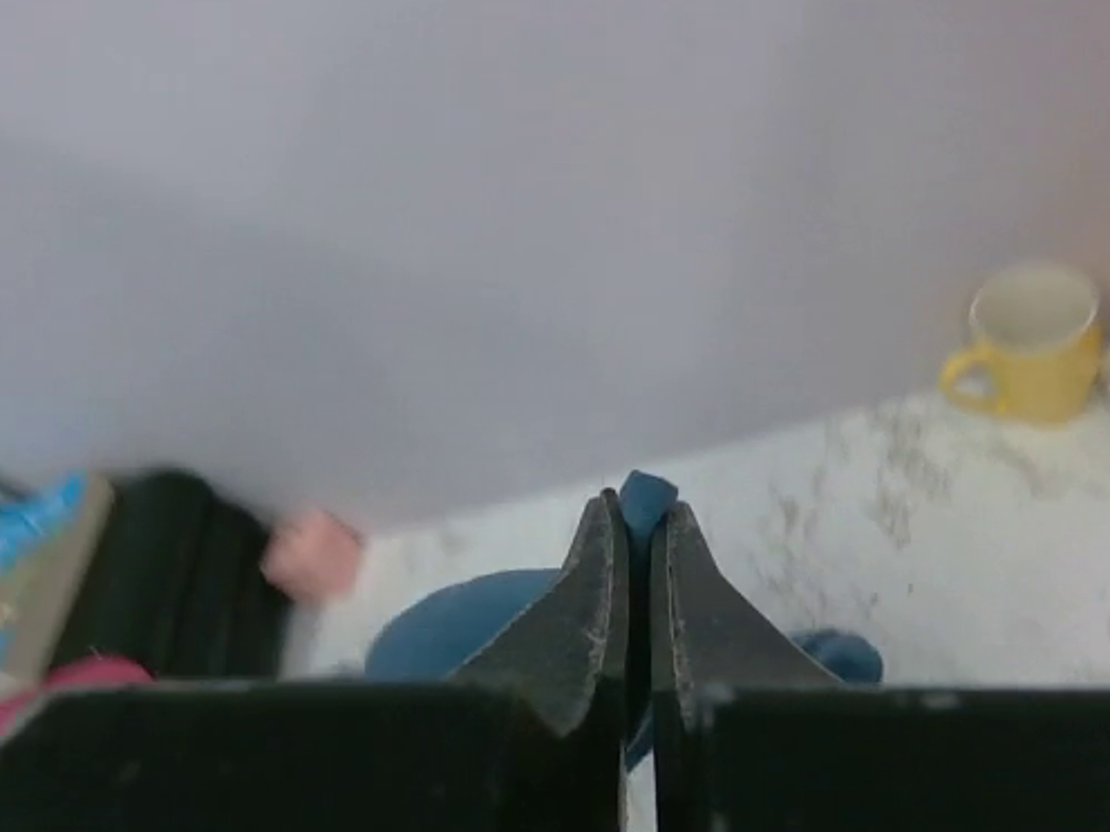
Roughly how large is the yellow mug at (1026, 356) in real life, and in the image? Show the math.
Actual size ~ 11.4 cm
Edge pixels: (1003, 414), (1062, 267)
Size in the image = sqrt((1062 - 1003)**2 + (414 - 267)**2) = 158 px
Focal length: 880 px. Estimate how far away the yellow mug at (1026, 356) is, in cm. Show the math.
Distance from the camera = focal length * actual size / size in the image = 880 * 11.4 / 158 = 63.5 cm
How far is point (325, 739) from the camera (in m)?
0.032
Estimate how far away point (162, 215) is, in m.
0.590
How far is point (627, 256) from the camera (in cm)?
61.3
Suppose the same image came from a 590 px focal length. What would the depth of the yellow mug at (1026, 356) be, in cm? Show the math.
Distance from the camera = focal length * actual size / size in the image = 590 * 11.4 / 158 = 42.6 cm
